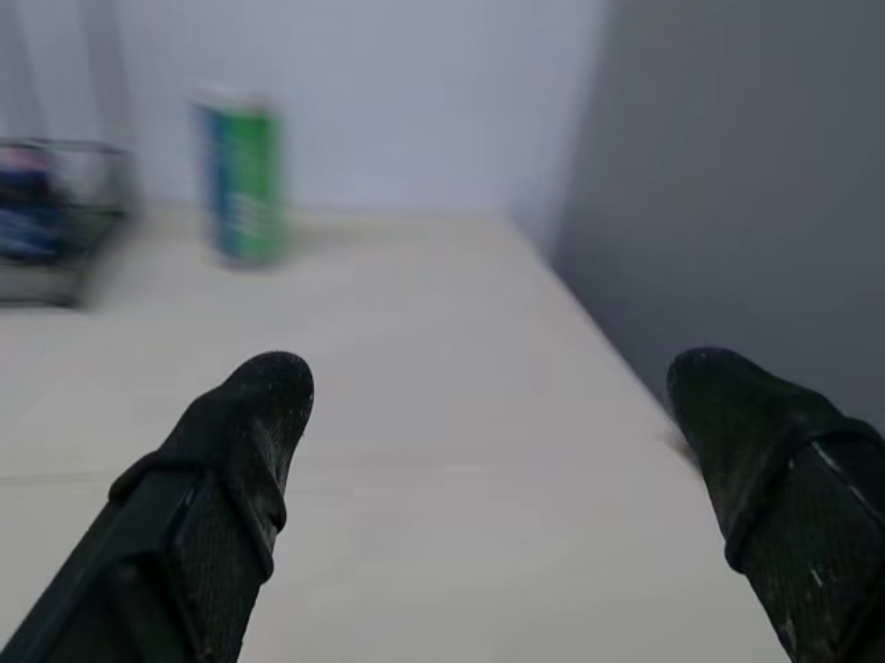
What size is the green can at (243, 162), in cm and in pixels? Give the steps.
True size: about 13.2 cm
Edges: (233, 97), (259, 267)
Apparent size = sqrt((259 - 233)^2 + (267 - 97)^2) = 172 px
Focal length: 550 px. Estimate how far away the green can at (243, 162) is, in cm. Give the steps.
Distance = focal length * true size / apparent size = 550 * 13.2 / 172 = 42.2 cm
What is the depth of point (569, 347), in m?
0.437
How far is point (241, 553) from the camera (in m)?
0.072
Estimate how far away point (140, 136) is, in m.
0.533
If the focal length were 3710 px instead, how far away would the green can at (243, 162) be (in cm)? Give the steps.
Distance = focal length * true size / apparent size = 3710 * 13.2 / 172 = 284.7 cm
